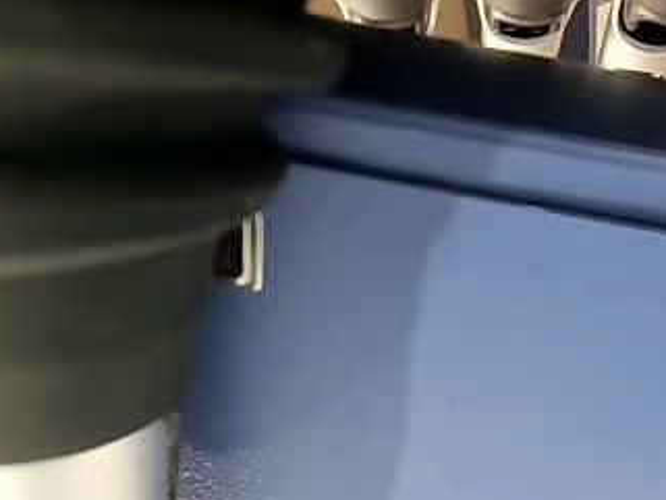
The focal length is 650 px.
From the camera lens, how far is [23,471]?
0.077 meters

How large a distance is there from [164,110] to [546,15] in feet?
0.265

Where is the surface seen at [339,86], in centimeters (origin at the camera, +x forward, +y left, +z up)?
(7.9, -0.1, 1.9)

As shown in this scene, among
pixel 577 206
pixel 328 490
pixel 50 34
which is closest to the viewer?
pixel 50 34

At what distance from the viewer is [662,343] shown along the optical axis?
0.276 ft

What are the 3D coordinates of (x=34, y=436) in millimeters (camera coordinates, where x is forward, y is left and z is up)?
(75, 33, -21)

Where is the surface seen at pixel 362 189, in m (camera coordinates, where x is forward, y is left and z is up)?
(0.083, -0.004, 0.007)

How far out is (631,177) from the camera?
7.6 cm

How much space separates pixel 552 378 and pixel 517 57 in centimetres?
4.4

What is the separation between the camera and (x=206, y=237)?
0.072 m

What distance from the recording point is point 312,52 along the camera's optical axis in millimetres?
68

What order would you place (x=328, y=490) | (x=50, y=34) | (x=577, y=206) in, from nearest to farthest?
(x=50, y=34)
(x=577, y=206)
(x=328, y=490)

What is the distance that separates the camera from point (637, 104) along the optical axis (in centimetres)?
8.3

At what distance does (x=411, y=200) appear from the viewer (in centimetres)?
8.2

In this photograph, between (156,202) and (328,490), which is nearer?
(156,202)

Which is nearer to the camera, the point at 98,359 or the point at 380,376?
the point at 98,359

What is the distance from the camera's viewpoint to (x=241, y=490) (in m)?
0.107

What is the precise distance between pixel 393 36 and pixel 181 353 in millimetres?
50

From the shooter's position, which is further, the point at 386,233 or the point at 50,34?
the point at 386,233

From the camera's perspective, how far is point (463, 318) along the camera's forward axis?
87mm

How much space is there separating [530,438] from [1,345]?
0.225 ft

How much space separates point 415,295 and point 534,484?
3.6cm

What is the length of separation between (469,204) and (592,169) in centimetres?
1.5
